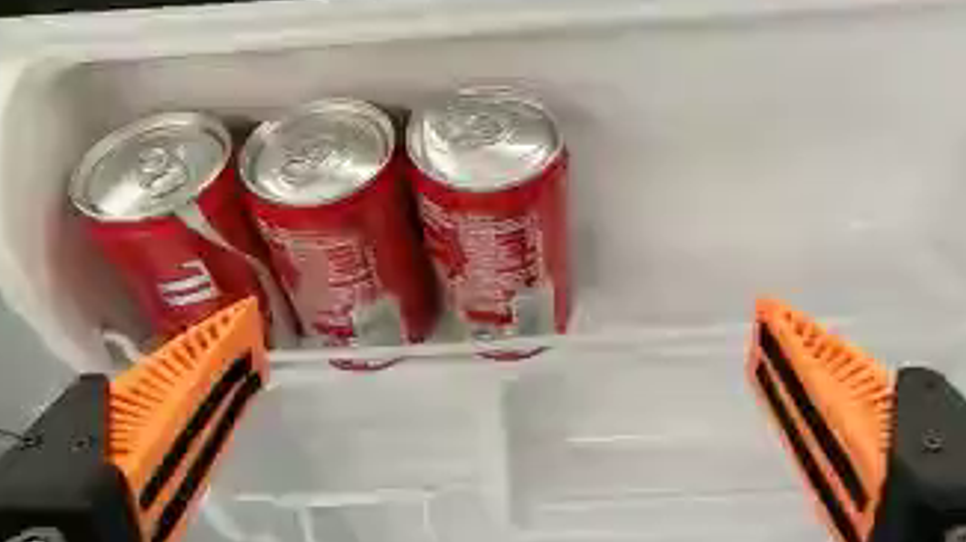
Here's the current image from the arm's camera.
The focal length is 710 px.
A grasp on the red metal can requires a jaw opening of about 5.1 cm.
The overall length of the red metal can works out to 9.1 cm.
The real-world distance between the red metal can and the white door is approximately 14.8 cm.
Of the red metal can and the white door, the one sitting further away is the white door.
